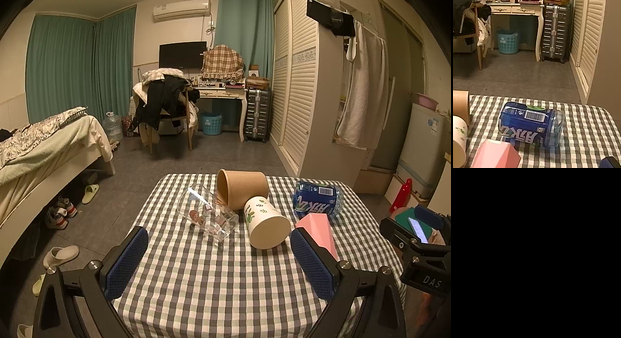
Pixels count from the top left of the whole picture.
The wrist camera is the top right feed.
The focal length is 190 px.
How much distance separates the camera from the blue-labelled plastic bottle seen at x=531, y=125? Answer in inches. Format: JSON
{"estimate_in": 12.1}

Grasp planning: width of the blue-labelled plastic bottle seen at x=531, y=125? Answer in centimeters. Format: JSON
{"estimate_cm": 6.6}

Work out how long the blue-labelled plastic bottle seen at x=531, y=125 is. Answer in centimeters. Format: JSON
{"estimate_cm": 11.0}

